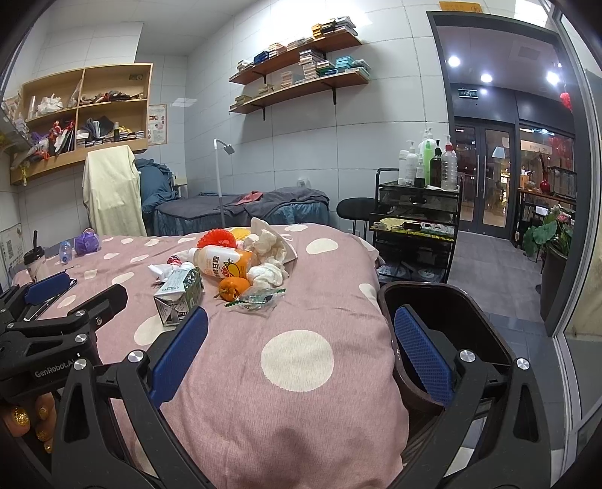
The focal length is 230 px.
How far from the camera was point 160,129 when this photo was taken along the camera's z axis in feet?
7.920

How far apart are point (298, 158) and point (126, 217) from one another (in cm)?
136.7

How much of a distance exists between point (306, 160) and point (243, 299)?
4.903ft

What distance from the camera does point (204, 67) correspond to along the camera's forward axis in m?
2.112

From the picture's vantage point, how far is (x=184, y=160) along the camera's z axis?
9.203 ft

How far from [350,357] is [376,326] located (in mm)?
57

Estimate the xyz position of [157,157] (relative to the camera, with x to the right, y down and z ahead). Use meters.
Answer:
(-1.906, -1.135, 2.474)

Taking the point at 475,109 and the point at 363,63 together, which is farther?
the point at 475,109

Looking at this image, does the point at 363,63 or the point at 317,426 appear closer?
the point at 317,426

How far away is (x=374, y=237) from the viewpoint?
3.107 ft

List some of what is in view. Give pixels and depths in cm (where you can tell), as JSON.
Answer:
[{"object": "orange juice bottle", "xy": [221, 260], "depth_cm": 41.0}, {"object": "stool", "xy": [354, 208], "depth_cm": 128.8}, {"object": "green-white carton", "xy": [180, 297], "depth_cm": 24.6}, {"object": "dark bin", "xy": [443, 316], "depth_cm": 42.6}, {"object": "clear green wrapper", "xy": [256, 299]}]

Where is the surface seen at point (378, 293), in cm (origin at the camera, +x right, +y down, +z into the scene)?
(14.2, 9.2, 40.7)

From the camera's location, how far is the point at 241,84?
180.7 cm

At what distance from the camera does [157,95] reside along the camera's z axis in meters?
2.218

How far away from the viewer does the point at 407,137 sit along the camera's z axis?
1145 millimetres

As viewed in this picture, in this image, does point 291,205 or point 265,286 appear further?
point 291,205

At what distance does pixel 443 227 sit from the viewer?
70.2 centimetres

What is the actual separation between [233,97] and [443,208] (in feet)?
7.078
